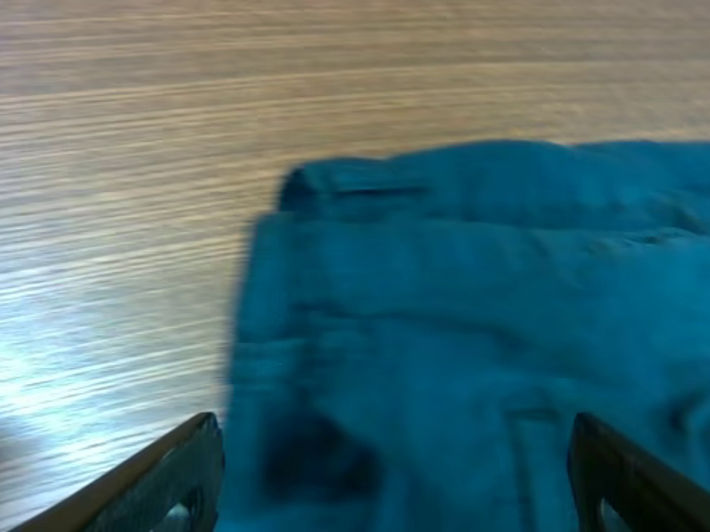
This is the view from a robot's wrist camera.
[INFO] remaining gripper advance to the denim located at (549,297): 4.5 in
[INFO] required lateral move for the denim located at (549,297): Right
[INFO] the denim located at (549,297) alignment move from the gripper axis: 2.6 in to the right, then 1.3 in down
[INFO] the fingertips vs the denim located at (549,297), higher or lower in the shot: Lower
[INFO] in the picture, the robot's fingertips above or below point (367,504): Above
